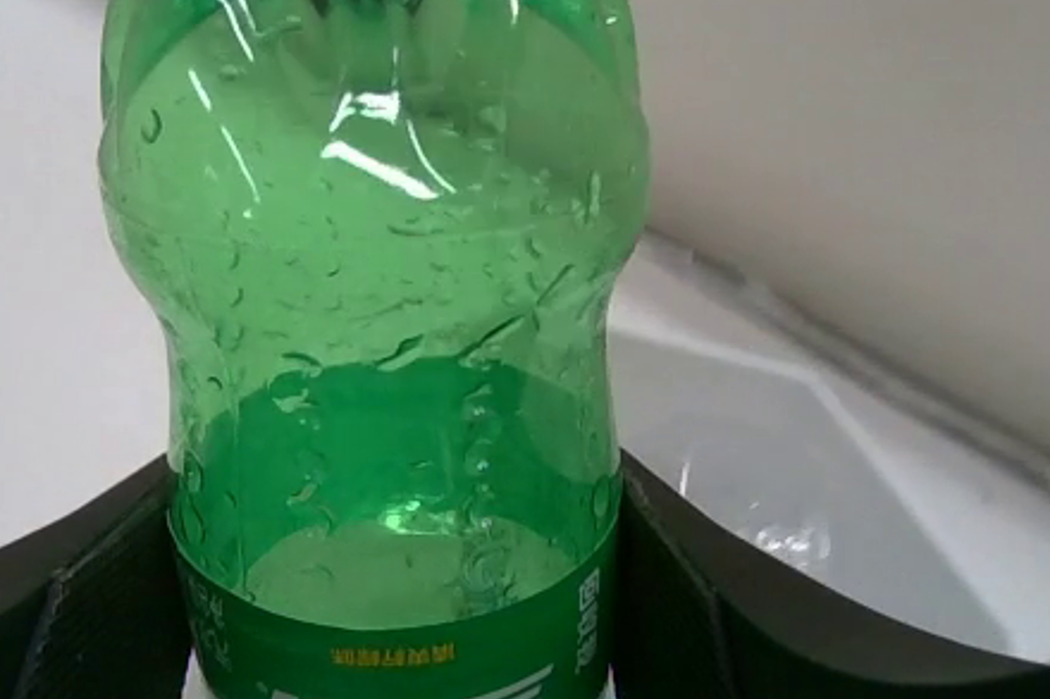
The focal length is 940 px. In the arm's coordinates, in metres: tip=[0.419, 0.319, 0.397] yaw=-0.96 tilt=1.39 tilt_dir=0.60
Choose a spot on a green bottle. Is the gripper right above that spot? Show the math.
Green bottle: at (378, 168)
Where the gripper would land: (405, 466)
Gap right in the image ≈ -0.005 m
Gap up in the image ≈ 0.005 m
Image right, in the arm's axes = (cos(yaw), sin(yaw)) = (cos(-0.96), sin(-0.96)) = (0.574, -0.819)
Image up, in the arm's axes = (-sin(yaw), cos(yaw)) = (0.819, 0.574)
Move = gap right * image right + gap up * image up = -0.005 * (0.574, -0.819) + 0.005 * (0.819, 0.574) = (0.001, 0.007) m
Target = tip + move = (0.419, 0.319) + (0.001, 0.007) = (0.420, 0.326) m
Distance to move = sqrt(0.001^2 + 0.007^2) = 0.007 m
Lined up (within 0.02 m)? 0.007 < 0.02, so yes
